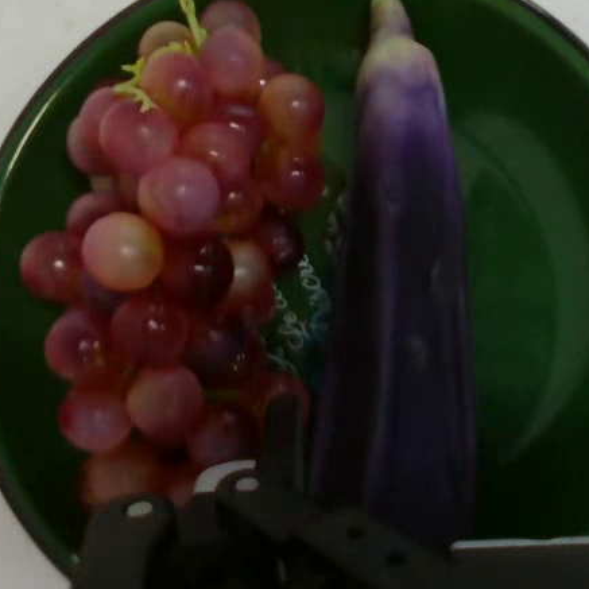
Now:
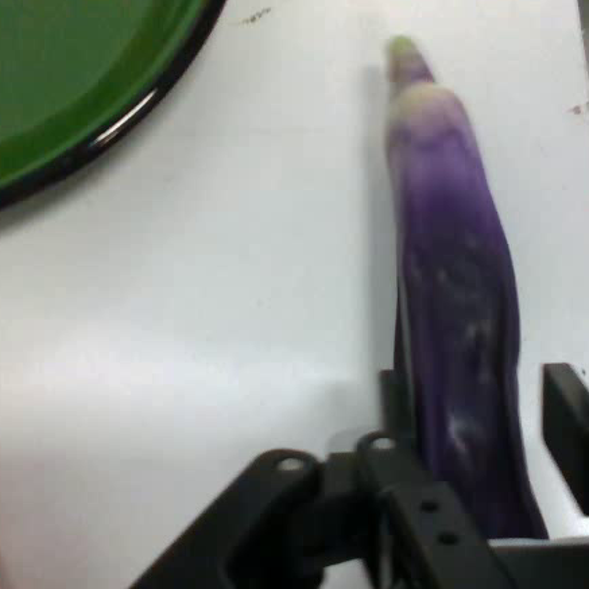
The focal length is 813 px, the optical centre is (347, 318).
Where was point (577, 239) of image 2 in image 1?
out of view
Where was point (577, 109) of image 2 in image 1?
out of view
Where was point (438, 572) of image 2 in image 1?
on the gripper
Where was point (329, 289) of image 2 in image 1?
out of view
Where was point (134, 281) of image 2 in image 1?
out of view
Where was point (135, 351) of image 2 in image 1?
out of view
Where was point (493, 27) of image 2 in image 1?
out of view
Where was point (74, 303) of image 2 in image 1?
out of view
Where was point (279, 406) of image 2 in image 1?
out of view
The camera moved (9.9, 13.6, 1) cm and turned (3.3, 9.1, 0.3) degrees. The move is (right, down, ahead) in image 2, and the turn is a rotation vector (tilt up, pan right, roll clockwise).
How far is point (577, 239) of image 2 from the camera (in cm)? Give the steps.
Same point in image 1: out of view, so can't triangulate
Depth by eye ≈ 25.1 cm
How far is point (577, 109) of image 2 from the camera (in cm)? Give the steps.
Same point in image 1: out of view, so can't triangulate
Depth by eye ≈ 26.1 cm
